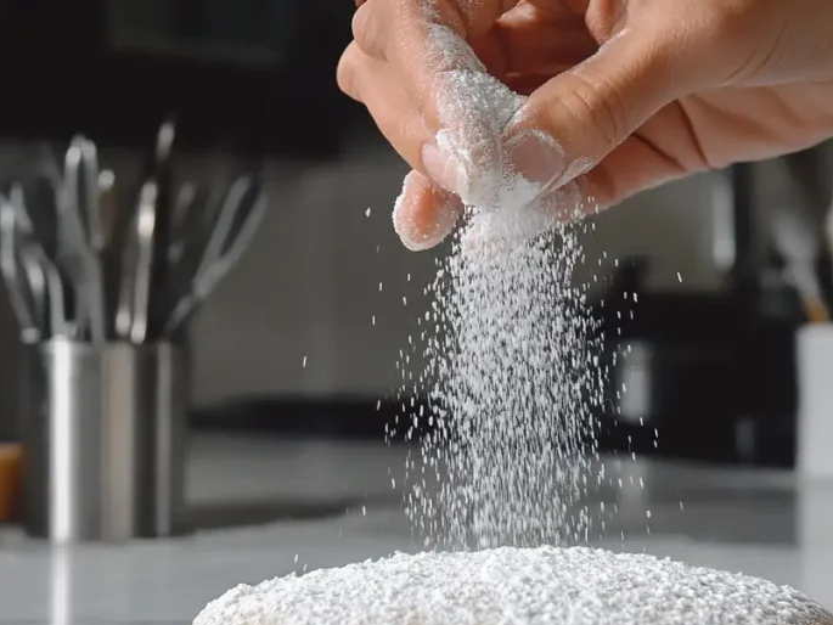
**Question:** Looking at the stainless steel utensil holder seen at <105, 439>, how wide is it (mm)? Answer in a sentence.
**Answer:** In reality, the stainless steel utensil holder seen at <105, 439> is 97 mm wide.

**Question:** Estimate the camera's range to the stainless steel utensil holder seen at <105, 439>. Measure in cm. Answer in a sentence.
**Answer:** Along the camera's viewing axis, the stainless steel utensil holder seen at <105, 439> is 130.4 cm out.

